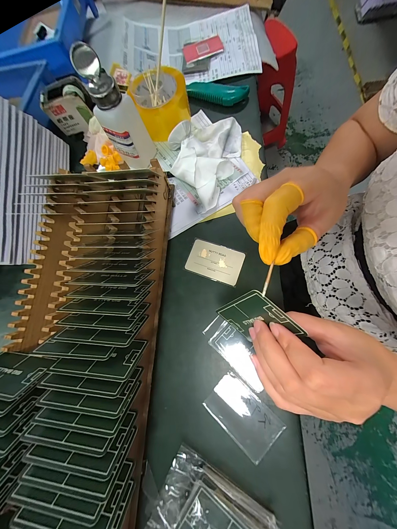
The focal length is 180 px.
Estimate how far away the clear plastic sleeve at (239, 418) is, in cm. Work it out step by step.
Edge pixels: (213, 388), (271, 446)
Actual size ≈ 10.4 cm
Size in pixels = √((271 − 213)² + (446 − 388)²) = 82 px
Depth = focal length × actual size / size in pixels = 180 × 10.4 / 82 = 22.8 cm
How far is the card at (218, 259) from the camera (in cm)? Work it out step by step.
Edge pixels: (189, 253), (240, 270)
Actual size ≈ 8.6 cm
Size in pixels = √((240 − 189)² + (270 − 253)²) = 54 px
Depth = focal length × actual size / size in pixels = 180 × 8.6 / 54 = 28.7 cm
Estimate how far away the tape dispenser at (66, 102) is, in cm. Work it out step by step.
Edge pixels: (53, 82), (84, 134)
Actual size ≈ 11.9 cm
Size in pixels = √((84 − 53)² + (134 − 82)²) = 61 px
Depth = focal length × actual size / size in pixels = 180 × 11.9 / 61 = 35.1 cm
